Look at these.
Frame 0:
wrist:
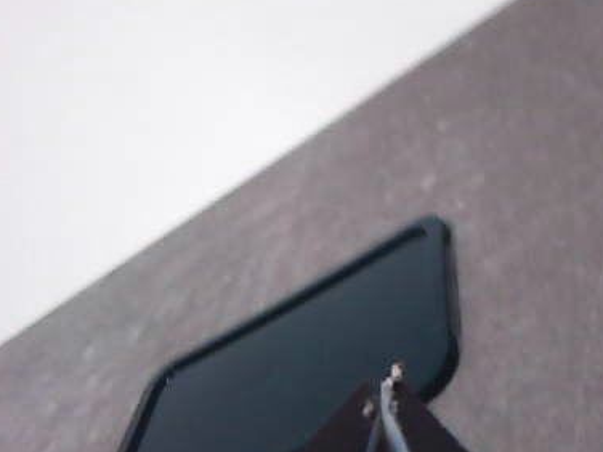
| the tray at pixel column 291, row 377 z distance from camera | 44 cm |
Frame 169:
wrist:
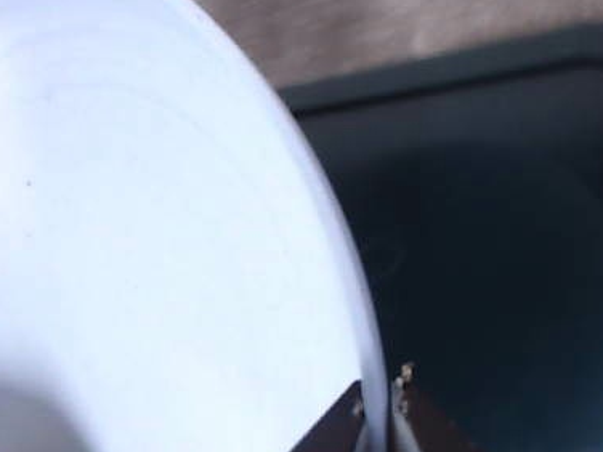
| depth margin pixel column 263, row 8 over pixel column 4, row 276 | 7 cm |
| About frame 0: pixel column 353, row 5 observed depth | 75 cm |
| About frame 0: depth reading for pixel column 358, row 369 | 39 cm |
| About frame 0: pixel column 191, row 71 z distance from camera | 81 cm |
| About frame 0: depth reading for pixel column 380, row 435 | 11 cm |
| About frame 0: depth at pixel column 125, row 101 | 84 cm |
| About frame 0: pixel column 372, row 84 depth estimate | 79 cm |
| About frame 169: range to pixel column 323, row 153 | 26 cm |
